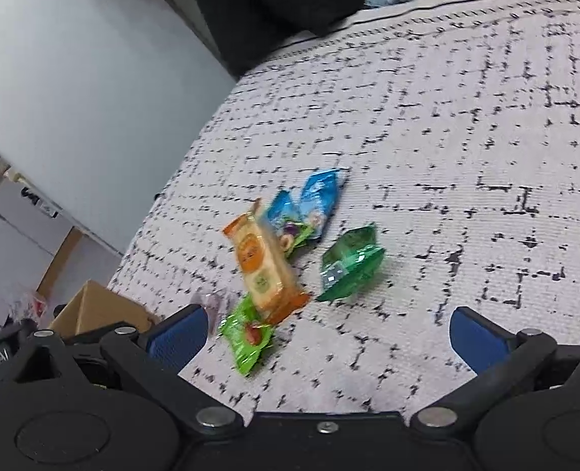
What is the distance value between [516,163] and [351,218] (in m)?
0.135

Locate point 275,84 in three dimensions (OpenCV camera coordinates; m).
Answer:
(-0.024, -0.223, 0.528)

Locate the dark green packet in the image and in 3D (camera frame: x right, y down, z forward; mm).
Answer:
(350,264), at (38, 18, 234)

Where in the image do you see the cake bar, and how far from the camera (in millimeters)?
[262, 264], 292 millimeters

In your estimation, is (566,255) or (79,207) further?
(79,207)

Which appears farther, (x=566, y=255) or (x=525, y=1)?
(x=525, y=1)

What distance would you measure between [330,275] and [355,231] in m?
0.041

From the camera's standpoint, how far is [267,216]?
1.125ft

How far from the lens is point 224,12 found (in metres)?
0.539

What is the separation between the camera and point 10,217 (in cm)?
200.2

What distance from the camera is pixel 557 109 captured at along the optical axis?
0.215 metres

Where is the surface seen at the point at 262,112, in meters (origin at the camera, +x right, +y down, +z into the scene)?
(-0.040, -0.170, 0.504)

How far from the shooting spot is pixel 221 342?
0.324 meters

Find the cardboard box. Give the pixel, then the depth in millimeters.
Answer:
[100,309], 329 millimeters

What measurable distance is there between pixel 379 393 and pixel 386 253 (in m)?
0.098

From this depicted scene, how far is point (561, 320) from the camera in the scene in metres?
0.155

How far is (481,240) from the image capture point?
0.210 m

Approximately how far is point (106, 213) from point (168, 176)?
0.307 metres

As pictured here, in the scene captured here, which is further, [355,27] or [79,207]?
[79,207]

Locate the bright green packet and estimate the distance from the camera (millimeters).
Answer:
(247, 337), 282 millimeters

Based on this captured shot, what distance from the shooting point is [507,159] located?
226mm
